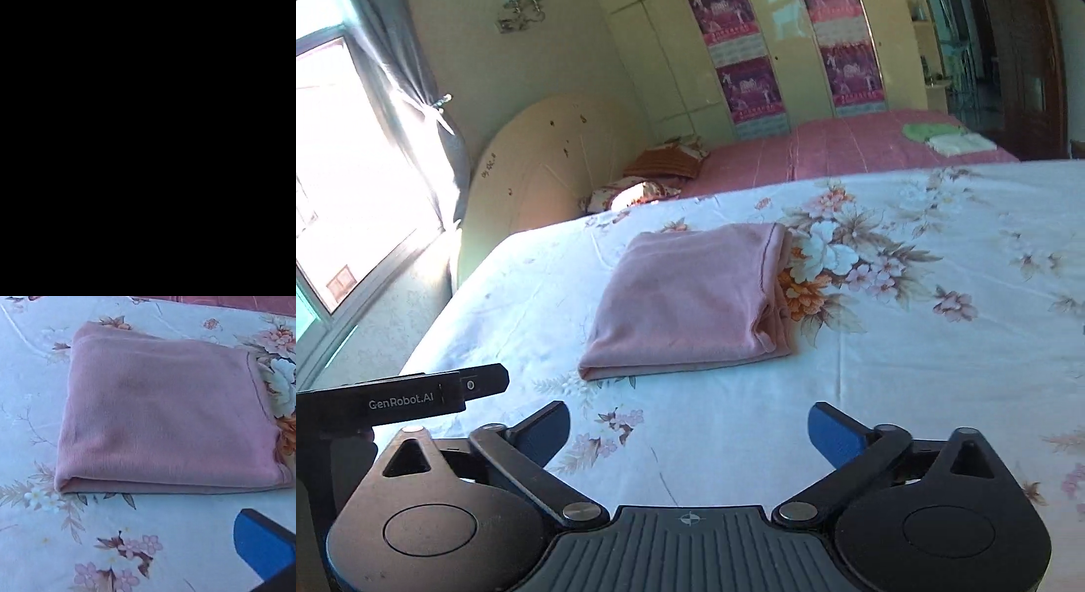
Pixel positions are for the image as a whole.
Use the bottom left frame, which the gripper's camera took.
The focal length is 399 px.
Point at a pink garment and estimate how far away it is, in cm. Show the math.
Location: (165, 419)
Opposite edges: (64, 406), (271, 409)
Span in pixels = √((271 - 64)² + (409 - 406)²) = 207 px
Physical span ≈ 24.0 cm
Distance = focal length × physical span / span in pixels = 399 × 24.0 / 207 = 46.3 cm
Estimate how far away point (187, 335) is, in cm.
64.2
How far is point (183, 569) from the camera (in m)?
0.33
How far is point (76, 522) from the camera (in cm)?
36.3
